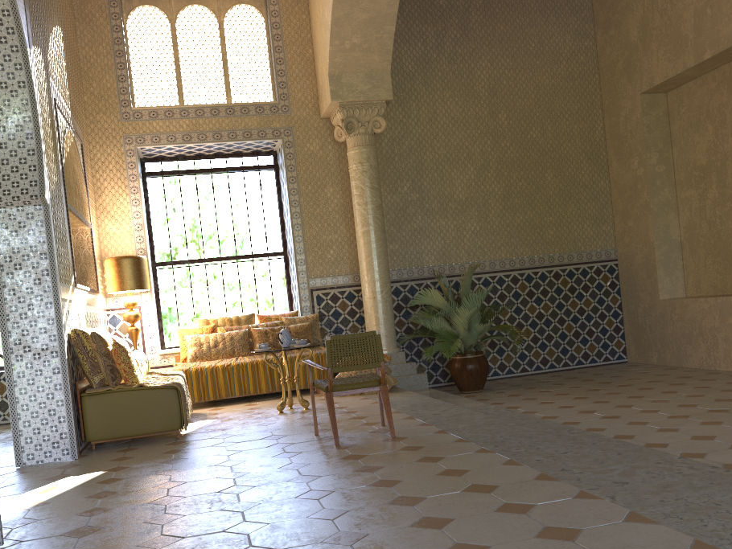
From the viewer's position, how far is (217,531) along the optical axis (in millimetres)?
4934

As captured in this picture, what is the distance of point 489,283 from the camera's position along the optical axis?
1521 cm

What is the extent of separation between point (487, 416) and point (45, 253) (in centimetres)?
569

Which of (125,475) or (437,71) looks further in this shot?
(437,71)

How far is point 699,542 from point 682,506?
2.17 ft

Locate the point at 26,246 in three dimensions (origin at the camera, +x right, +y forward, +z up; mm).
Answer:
(-4057, 8463, 337)

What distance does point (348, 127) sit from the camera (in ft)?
45.0

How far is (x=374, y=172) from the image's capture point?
13.8 m

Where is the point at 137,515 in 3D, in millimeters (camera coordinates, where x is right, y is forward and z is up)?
(-1845, 5586, -1943)

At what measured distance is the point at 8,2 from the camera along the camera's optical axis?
8.03 m

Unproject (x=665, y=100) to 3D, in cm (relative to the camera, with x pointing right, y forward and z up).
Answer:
(610, 1493, 354)

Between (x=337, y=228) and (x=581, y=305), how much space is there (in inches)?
223

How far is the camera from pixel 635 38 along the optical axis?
14816 millimetres

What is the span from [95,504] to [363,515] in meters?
2.63

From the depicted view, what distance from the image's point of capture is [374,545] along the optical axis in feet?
14.2

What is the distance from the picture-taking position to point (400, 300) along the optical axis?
1472 centimetres

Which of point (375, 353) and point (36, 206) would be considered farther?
point (36, 206)

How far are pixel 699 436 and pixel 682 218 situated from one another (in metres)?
7.77

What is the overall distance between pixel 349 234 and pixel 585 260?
5299 mm

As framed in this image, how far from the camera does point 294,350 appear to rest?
1329cm

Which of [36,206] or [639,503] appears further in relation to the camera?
[36,206]

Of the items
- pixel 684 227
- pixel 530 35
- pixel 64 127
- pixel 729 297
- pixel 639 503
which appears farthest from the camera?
pixel 530 35

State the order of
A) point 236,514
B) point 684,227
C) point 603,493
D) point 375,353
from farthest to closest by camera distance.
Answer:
point 684,227 → point 375,353 → point 236,514 → point 603,493
